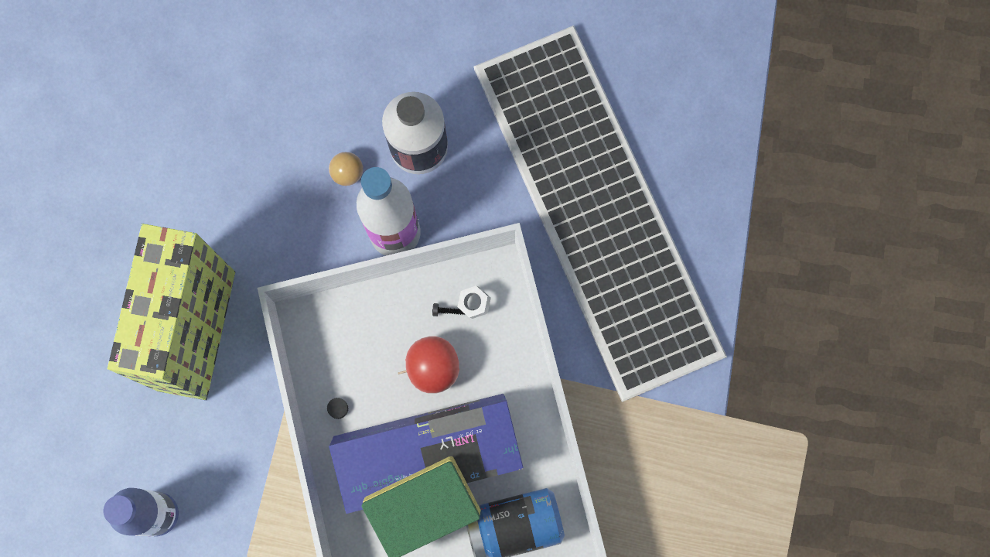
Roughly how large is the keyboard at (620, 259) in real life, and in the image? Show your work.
Real span ~ 43.2 cm
Edges: (525, 44), (674, 379)
Span in pixels = sqrt((674 - 525)**2 + (379 - 44)**2) = 367 px
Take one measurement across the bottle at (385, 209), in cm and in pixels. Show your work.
Real span ~ 5.8 cm
Edges: (360, 218), (412, 201)
Span in pixels = sqrt((412 - 360)**2 + (218 - 201)**2) = 55 px
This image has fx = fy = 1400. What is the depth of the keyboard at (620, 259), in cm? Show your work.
Depth = focal length * real span / span in pixels = 1400 * 43.2 / 367 = 164.8 cm
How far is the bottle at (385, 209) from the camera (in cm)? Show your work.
Depth = focal length * real span / span in pixels = 1400 * 5.8 / 55 = 147.6 cm
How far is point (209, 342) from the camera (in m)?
1.57
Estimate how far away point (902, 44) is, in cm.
261.9
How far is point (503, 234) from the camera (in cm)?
156.9
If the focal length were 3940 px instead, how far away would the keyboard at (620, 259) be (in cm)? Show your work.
Depth = focal length * real span / span in pixels = 3940 * 43.2 / 367 = 463.8 cm
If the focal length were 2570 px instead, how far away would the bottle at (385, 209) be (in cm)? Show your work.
Depth = focal length * real span / span in pixels = 2570 * 5.8 / 55 = 271.0 cm
